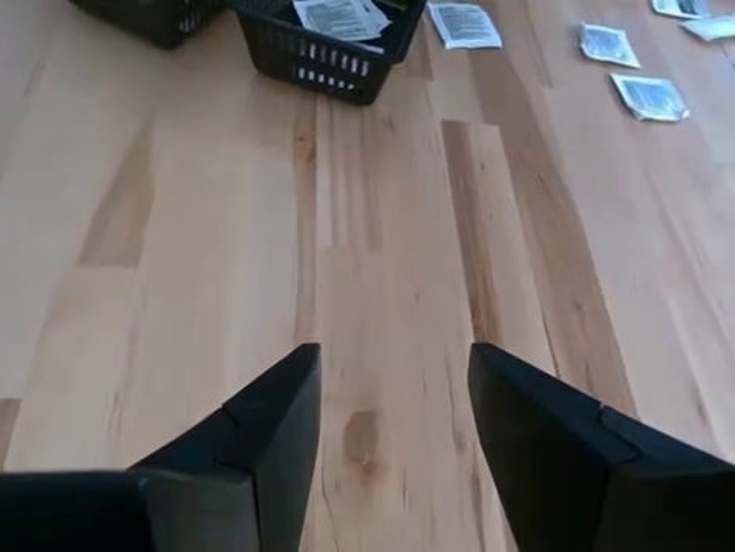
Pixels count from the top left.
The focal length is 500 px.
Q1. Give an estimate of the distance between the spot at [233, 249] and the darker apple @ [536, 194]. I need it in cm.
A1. darker apple not found

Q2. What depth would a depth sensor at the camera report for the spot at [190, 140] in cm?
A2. 30.6 cm

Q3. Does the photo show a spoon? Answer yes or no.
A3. no

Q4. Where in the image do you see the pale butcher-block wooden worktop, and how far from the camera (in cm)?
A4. [163, 230], 27.3 cm

